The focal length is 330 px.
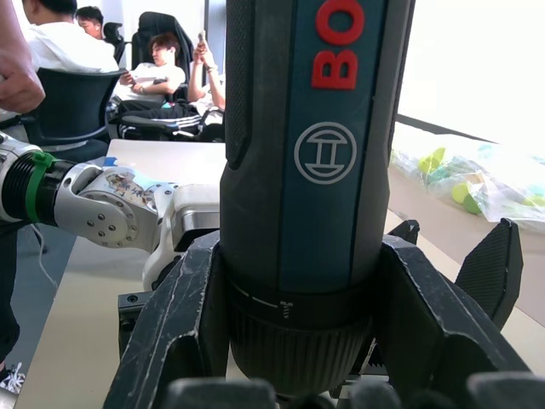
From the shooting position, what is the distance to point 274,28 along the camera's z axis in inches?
2.27

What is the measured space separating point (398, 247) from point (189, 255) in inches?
1.87

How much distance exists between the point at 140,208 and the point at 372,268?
0.224 m

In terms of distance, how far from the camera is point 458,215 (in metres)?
0.504

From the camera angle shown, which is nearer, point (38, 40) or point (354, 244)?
point (354, 244)

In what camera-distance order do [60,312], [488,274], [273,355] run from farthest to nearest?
[60,312], [488,274], [273,355]

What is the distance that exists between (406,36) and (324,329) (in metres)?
0.061

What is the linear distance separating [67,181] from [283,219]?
262 millimetres

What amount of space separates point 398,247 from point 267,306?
0.107ft

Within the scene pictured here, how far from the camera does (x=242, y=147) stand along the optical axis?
0.065 metres

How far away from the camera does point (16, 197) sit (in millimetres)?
268

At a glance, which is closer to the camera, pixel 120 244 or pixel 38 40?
pixel 120 244

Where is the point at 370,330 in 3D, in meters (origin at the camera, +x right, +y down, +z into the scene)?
(0.025, 0.033, 0.088)

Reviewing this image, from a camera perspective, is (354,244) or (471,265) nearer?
(354,244)

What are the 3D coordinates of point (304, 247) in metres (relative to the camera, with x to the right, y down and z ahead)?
(0.006, 0.009, 0.066)

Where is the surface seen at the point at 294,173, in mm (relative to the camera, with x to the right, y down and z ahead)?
(4, -5, 62)

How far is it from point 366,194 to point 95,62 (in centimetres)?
156.8

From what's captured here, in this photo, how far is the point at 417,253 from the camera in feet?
0.244

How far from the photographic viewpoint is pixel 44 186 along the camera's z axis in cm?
26.7

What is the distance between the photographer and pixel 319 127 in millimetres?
60

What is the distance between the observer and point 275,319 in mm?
73

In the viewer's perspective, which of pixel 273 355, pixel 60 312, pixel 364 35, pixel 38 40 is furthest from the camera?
pixel 38 40

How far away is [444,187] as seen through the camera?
1.824 ft
